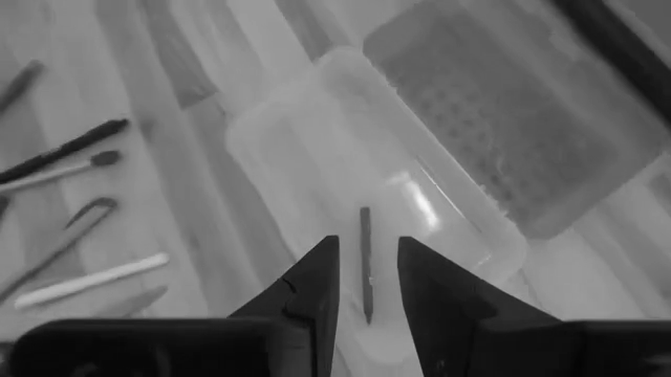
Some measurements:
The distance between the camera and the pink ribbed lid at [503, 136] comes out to 28.6cm.
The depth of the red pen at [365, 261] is 27.0cm.
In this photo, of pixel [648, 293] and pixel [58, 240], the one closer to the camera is pixel [648, 293].
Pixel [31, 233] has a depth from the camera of 30.5cm.
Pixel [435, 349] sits 7.6cm from the camera.
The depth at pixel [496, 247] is 25.8cm.
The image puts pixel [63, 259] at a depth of 29.6cm.
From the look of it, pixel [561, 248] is 26.3cm from the camera.
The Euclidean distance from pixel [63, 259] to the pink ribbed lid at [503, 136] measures 39.4cm.
